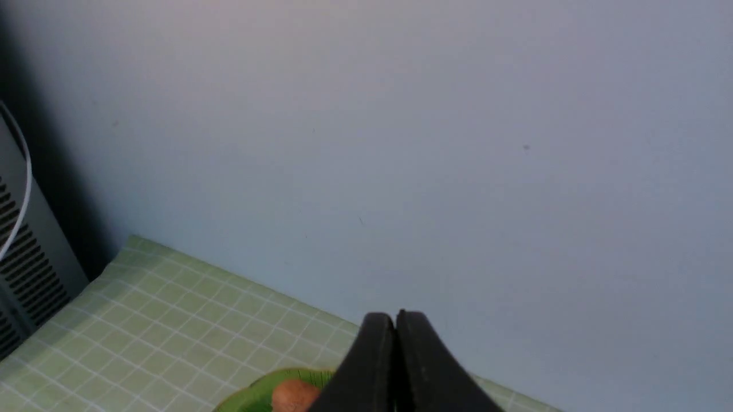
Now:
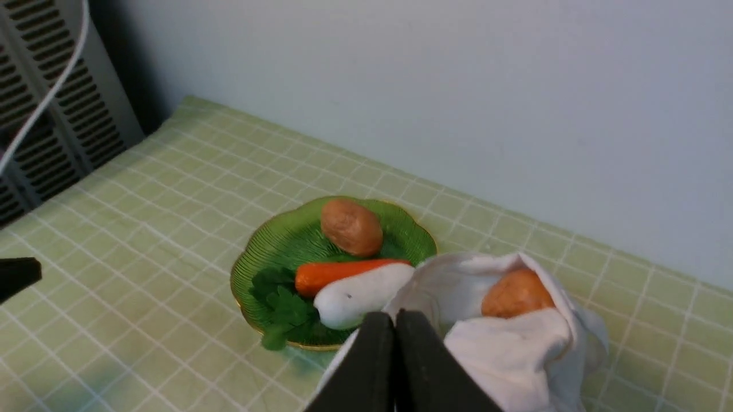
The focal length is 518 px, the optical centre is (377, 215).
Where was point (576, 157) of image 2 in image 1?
[512, 345]
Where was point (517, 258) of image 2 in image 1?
out of view
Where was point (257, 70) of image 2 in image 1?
[205, 233]
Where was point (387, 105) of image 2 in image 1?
[336, 280]
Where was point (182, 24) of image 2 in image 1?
[127, 185]
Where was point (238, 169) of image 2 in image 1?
[187, 328]
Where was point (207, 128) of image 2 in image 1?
[153, 276]
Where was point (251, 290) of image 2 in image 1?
out of view
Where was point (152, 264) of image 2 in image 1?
out of view
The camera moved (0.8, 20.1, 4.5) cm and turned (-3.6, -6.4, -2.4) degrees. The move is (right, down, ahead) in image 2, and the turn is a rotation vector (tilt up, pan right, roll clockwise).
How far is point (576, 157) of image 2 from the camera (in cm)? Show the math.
Match in image 1: (512, 345)
Lens distortion: small
Corrected for the turn = (512, 345) rotated by (3.6, 6.4, 2.4) degrees = (568, 322)
Parallax in y = 322 - 157 = 165 px
Pixels from centre = 322 - 215 = 107 px
Depth = (focal length * move down - pixels from centre * move ahead) / parallax = (518 * 20.1 - 107 * 4.5) / 165 = (10411.8 - 481.5) / 165 = 9930.3 / 165 = 60.2 cm
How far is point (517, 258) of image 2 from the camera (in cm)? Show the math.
Match in image 1: out of view, so can't triangulate
Depth ~ 48.2 cm
